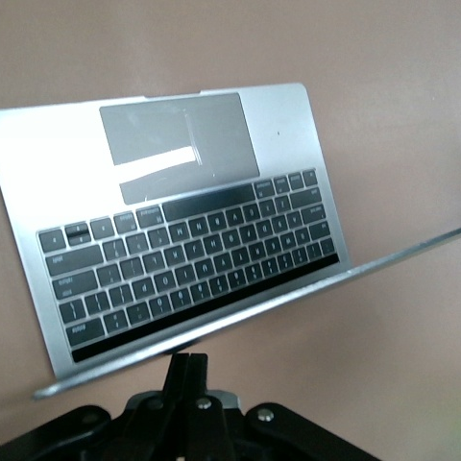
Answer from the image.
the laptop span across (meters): 0.214
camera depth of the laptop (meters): 0.324
